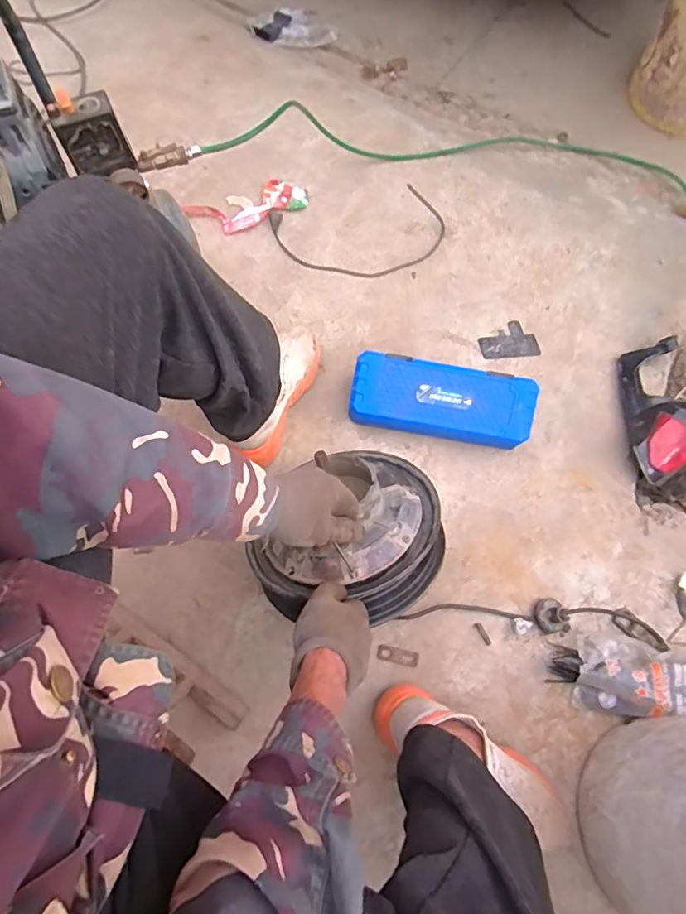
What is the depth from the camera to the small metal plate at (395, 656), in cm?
78.1
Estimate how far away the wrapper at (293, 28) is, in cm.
142.4
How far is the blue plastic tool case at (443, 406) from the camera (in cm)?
89.8
